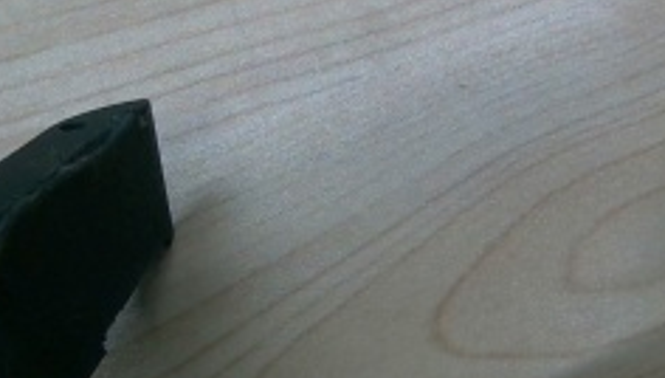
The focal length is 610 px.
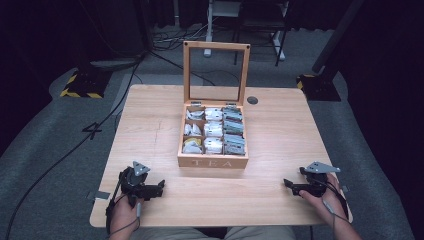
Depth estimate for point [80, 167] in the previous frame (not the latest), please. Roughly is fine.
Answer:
Roughly 7 centimeters.
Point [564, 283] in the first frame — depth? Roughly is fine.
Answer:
Roughly 9 centimeters.
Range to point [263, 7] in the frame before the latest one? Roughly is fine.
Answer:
Roughly 11 centimeters.
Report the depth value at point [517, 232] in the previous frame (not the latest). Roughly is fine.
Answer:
Roughly 9 centimeters.
